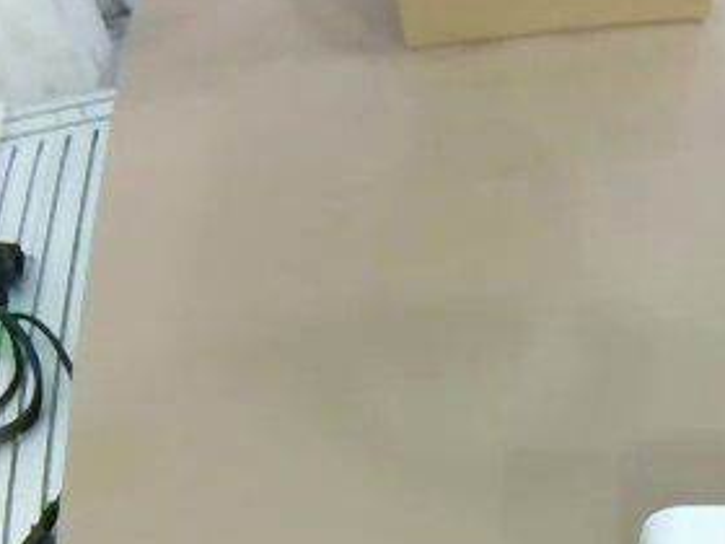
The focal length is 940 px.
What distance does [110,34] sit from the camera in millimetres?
2254

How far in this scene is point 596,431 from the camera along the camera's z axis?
49.2 centimetres

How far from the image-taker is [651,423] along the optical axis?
0.490 meters

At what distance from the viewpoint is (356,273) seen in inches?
22.92

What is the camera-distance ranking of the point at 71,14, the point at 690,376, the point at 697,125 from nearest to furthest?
the point at 690,376 → the point at 697,125 → the point at 71,14

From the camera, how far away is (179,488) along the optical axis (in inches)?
19.94

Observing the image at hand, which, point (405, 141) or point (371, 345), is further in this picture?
point (405, 141)

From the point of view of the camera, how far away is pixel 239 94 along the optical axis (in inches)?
27.83

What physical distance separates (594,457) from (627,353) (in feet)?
0.229

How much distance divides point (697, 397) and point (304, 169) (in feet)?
0.996

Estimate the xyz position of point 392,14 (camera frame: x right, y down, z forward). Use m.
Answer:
(0.021, -0.209, 0.746)

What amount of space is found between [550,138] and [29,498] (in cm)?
46.0

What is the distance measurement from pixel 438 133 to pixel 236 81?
0.561ft

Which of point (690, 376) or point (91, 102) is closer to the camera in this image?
point (690, 376)

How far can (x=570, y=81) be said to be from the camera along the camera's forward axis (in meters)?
0.670

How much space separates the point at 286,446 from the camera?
0.514 meters

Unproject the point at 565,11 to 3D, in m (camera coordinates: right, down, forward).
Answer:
(0.150, -0.201, 0.693)

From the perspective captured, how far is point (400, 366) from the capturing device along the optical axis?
53.6 centimetres

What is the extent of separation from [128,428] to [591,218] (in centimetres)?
31.1

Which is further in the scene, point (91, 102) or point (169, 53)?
point (91, 102)

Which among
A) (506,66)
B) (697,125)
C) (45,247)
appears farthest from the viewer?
(45,247)

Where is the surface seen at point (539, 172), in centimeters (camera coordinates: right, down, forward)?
(11.6, -6.7, 61.7)
